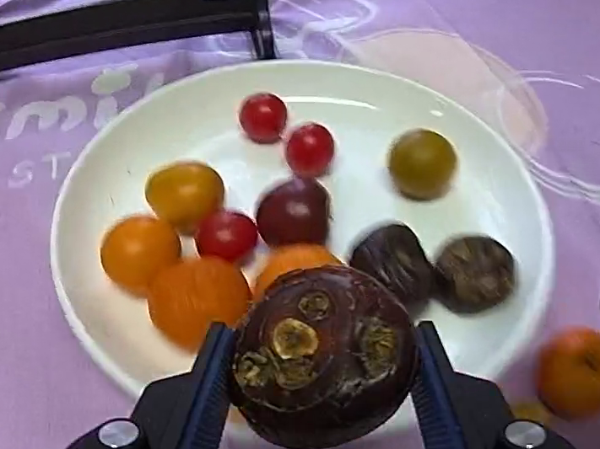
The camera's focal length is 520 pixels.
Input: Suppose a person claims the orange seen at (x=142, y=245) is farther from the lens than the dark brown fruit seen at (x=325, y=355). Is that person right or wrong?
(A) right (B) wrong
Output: (A)
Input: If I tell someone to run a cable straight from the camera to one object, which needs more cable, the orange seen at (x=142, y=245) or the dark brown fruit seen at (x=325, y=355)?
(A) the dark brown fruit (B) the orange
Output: (B)
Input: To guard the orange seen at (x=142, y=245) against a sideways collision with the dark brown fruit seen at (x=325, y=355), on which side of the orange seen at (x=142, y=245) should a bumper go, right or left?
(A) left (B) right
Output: (B)
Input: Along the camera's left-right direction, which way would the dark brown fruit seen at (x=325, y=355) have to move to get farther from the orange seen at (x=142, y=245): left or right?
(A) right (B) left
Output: (A)
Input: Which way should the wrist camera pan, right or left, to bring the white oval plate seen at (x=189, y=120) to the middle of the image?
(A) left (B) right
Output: (A)
